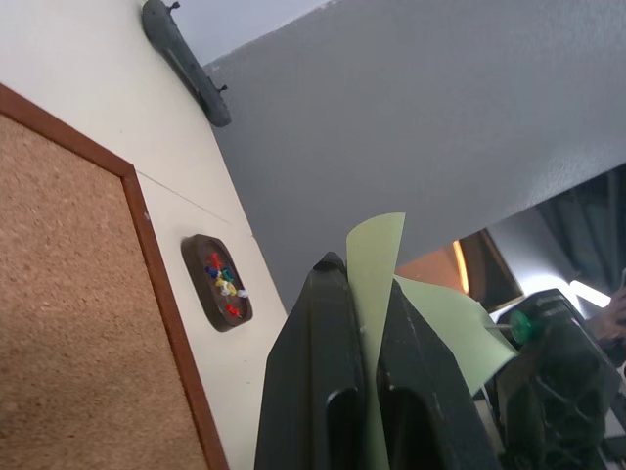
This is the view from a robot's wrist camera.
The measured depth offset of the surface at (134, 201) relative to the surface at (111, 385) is 9.7 centimetres.
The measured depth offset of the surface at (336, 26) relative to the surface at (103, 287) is 50.2 centimetres.
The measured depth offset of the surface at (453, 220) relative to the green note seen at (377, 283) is 63.1 centimetres.
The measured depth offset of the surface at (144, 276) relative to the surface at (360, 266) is 14.8 centimetres.
